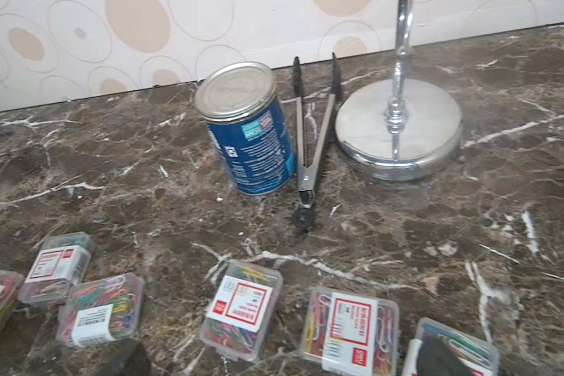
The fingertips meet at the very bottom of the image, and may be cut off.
### Is the closest approach of the TCP's axis to the can at [237, 97] within 1in?
No

### how much further does the gripper need to advance to be level with the can at [237, 97]
(in inches)
It's 9.8in.

